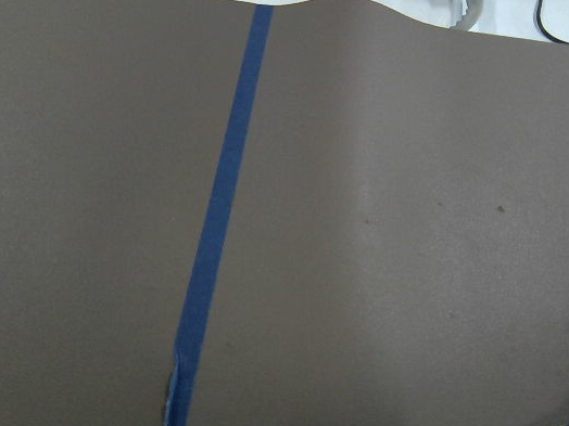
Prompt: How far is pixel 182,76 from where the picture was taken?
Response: 0.255 meters

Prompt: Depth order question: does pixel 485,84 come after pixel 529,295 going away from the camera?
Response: yes

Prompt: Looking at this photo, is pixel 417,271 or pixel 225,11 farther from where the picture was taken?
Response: pixel 225,11

